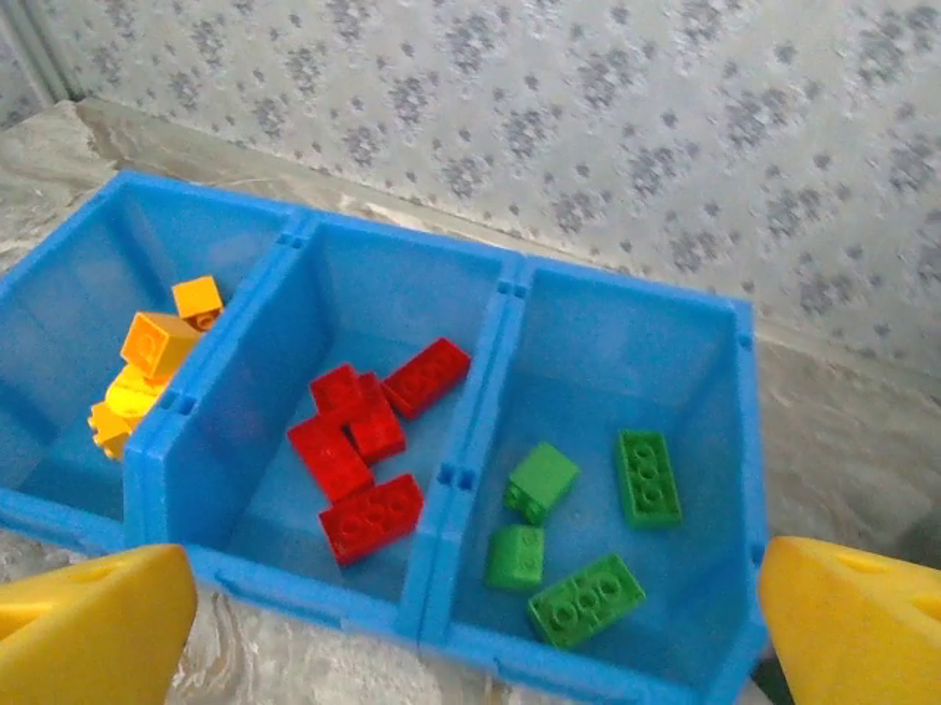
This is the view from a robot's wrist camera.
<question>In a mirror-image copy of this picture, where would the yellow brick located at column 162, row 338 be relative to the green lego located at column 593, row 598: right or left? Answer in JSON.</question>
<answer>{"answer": "right"}</answer>
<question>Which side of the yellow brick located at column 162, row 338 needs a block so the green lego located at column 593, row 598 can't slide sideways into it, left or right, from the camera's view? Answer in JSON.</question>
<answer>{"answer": "right"}</answer>
